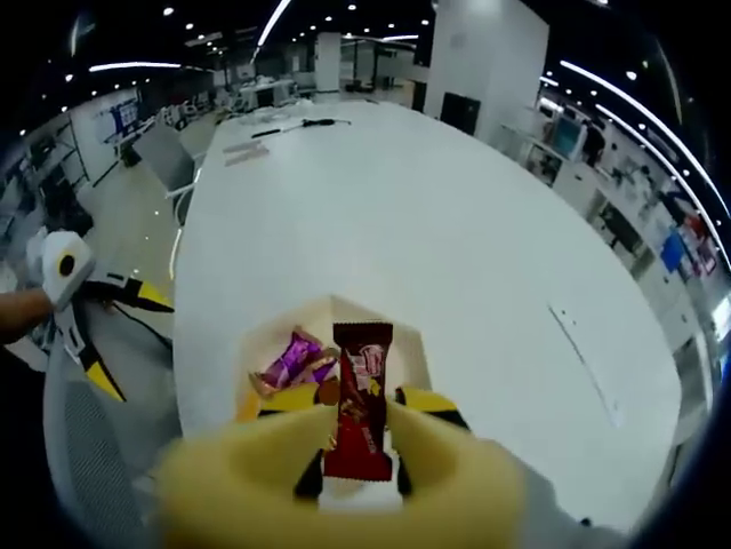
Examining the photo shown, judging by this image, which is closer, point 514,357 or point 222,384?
point 222,384

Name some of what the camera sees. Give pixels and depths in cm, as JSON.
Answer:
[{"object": "tray", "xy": [343, 311], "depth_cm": 28.1}, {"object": "red candy bar", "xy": [362, 372], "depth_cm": 11.0}]

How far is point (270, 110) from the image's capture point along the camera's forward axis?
3.248ft

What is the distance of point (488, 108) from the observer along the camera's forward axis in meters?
1.757

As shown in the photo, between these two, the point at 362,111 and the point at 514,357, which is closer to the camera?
the point at 514,357

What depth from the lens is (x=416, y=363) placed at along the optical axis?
0.801 feet

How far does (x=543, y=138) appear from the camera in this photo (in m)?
1.518

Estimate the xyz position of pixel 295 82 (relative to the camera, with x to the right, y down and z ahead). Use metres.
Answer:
(-1.455, -4.430, 3.865)

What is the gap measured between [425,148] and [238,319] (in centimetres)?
77.5

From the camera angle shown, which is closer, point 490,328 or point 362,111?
point 490,328

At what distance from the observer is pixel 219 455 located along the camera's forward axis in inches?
1.46

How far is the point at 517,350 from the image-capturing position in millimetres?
277

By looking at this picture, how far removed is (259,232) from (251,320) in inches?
6.99

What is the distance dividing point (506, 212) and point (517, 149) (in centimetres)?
251.0

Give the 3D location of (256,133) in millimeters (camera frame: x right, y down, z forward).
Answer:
(-429, -610, 788)

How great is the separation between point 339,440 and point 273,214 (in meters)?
0.423

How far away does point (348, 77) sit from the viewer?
14.810 ft

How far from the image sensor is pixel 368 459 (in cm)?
8.8
